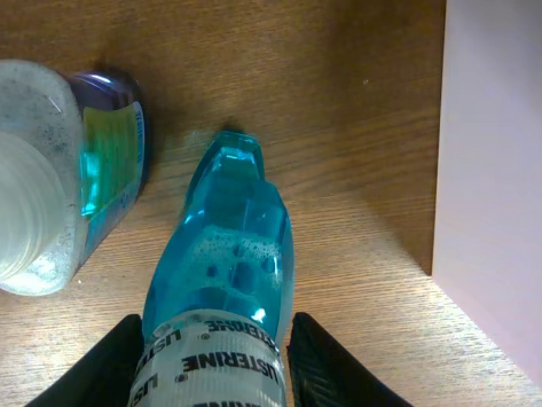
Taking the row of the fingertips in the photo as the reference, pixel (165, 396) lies below it.
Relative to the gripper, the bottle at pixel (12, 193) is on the left.
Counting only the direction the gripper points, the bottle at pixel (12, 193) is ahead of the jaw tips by 0.7 inches.
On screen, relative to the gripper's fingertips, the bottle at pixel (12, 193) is higher.
